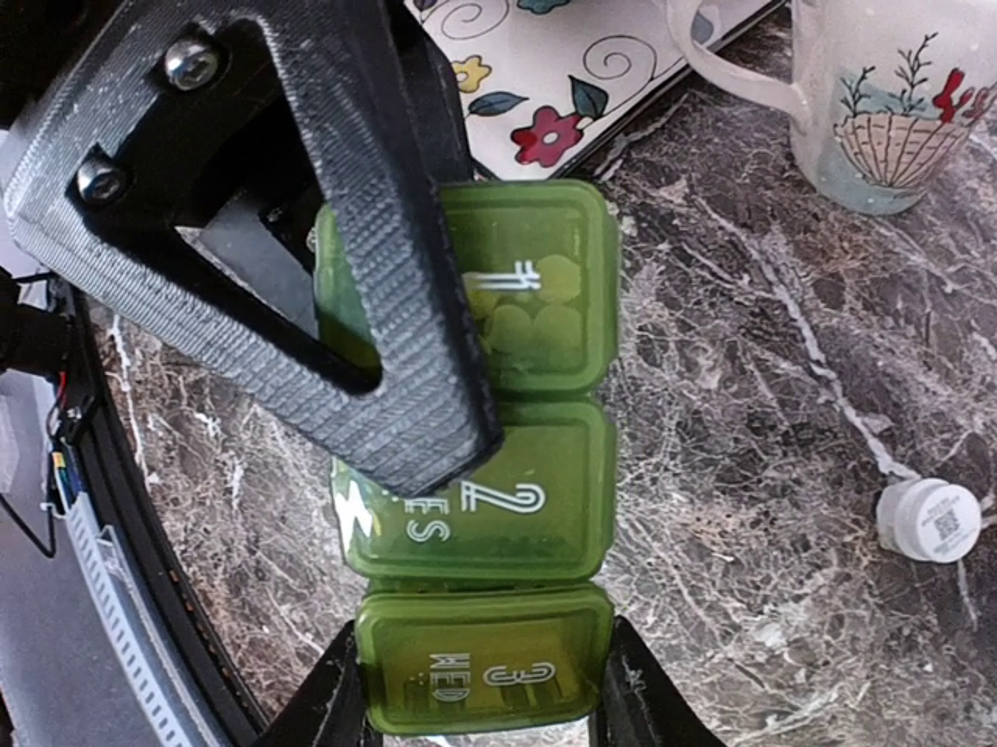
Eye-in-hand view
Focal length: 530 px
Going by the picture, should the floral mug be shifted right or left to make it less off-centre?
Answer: left
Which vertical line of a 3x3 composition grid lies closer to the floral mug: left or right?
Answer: right
